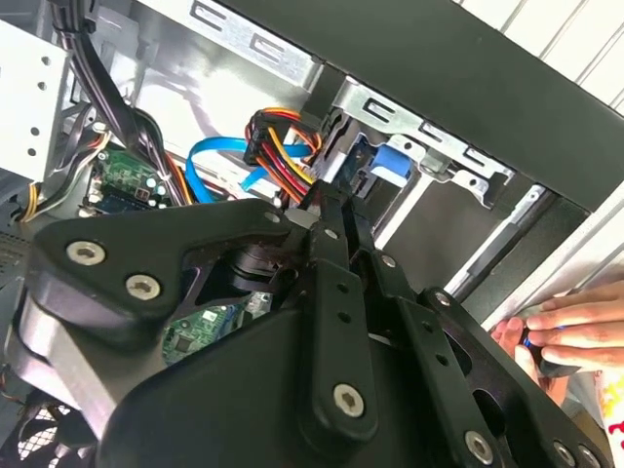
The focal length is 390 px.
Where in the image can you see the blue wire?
(216, 143)

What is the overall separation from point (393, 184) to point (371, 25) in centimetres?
7.1

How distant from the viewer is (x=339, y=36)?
13.3 centimetres

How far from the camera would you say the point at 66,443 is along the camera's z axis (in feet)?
1.090

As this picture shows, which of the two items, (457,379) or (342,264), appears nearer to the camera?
(457,379)

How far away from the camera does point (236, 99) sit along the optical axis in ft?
1.010

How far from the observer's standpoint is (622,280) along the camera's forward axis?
40.0 cm

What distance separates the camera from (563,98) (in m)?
0.141

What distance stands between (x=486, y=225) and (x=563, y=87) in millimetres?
74

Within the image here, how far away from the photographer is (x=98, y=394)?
6.1 centimetres

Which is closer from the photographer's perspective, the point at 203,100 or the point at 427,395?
the point at 427,395

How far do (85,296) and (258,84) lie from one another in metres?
0.271

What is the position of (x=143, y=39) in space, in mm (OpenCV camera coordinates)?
(-101, -118, 234)

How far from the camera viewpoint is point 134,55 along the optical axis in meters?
0.236

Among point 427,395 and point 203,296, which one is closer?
point 427,395

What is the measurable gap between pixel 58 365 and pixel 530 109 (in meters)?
0.164

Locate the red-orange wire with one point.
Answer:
(278, 157)

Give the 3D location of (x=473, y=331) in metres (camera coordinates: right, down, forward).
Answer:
(0.046, 0.028, 0.108)

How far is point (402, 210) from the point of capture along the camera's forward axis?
0.185 m
